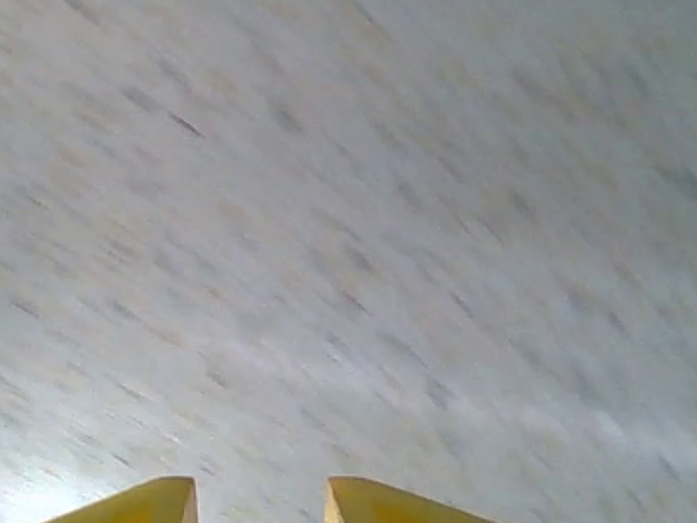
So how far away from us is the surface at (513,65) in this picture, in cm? approx. 12.2 centimetres
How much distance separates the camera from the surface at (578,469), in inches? approx. 5.5 inches
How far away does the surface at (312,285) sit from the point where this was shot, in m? approx. 0.148 metres
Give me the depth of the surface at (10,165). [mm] approx. 166 millimetres
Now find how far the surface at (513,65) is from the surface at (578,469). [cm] approx. 7.1 centimetres
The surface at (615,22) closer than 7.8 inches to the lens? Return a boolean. true
